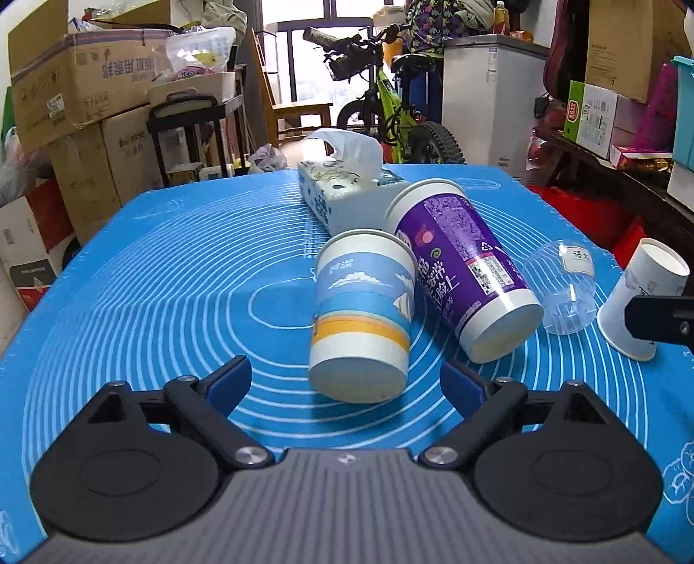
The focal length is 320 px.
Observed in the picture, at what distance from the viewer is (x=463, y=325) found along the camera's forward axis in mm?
182

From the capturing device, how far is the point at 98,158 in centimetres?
57.2

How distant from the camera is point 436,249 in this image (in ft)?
0.677

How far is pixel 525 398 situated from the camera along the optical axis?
0.277 feet

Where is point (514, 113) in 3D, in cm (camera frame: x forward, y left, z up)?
(109.6, -69.4, 71.1)

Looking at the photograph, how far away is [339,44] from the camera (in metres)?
1.029

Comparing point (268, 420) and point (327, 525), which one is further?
point (268, 420)

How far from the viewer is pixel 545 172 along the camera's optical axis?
1002 millimetres

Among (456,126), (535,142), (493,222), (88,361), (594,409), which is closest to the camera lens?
(594,409)

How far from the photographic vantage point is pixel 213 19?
1.143 meters

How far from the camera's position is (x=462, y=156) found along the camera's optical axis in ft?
2.073

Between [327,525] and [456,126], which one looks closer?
[327,525]

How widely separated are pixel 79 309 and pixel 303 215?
284 millimetres

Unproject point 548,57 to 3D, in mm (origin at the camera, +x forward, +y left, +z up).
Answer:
(830, -760, 858)

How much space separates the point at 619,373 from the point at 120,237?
0.574 meters

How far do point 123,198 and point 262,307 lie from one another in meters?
0.686

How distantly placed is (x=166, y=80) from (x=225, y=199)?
1.565 feet

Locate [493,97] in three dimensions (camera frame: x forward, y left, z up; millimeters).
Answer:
(1088, -600, 770)

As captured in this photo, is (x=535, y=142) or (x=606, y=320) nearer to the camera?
(x=606, y=320)

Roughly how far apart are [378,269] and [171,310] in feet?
0.610

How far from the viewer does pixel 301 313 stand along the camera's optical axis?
24.6 centimetres

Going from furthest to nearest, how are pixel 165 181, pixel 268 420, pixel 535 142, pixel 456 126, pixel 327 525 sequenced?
pixel 456 126 > pixel 535 142 > pixel 165 181 > pixel 268 420 > pixel 327 525
